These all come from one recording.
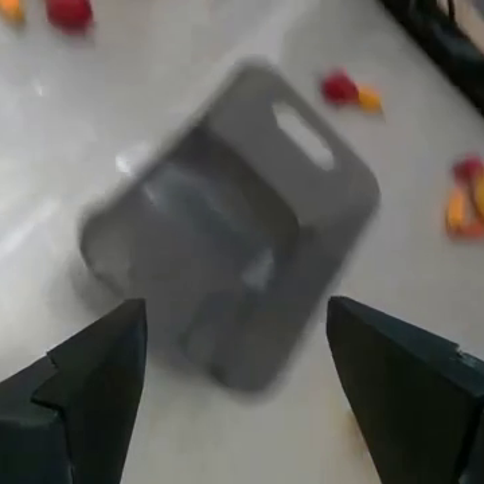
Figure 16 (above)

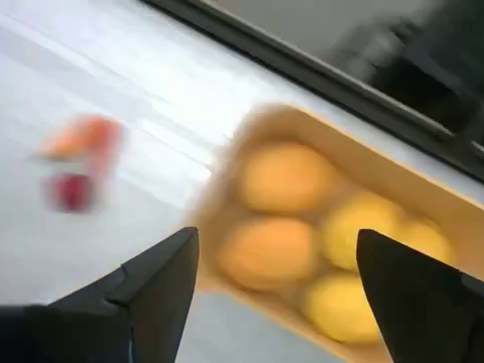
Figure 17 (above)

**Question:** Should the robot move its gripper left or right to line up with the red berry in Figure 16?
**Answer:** Right.

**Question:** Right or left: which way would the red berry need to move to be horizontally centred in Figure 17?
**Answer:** Right.

